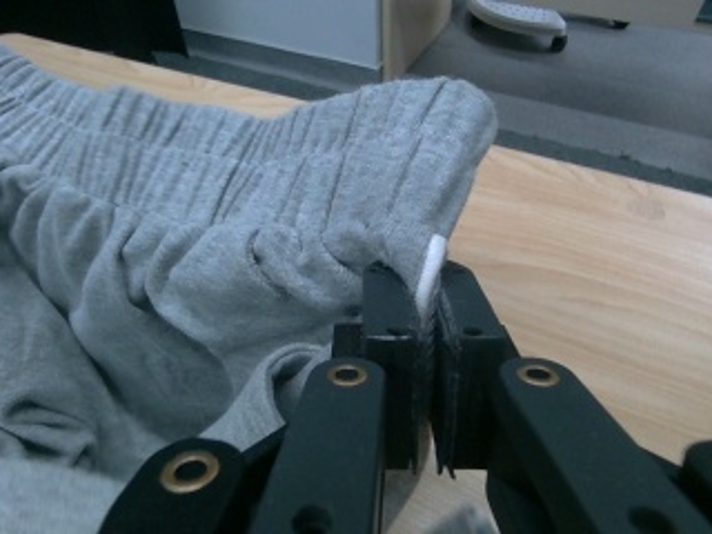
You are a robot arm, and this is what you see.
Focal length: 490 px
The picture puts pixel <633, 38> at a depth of 174.7 centimeters.
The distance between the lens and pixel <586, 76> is 158.6 centimeters.
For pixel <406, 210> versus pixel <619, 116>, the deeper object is pixel <619, 116>.
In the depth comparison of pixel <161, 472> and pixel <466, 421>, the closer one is pixel <161, 472>.
